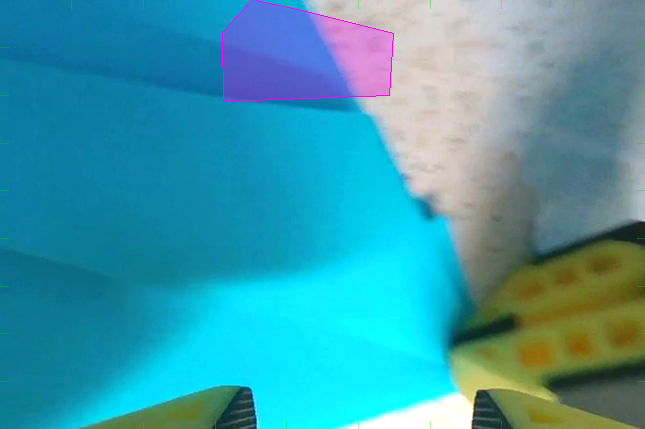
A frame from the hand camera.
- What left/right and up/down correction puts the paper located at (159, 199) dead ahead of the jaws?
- Left by 39mm and up by 33mm
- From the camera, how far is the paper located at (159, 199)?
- 96mm
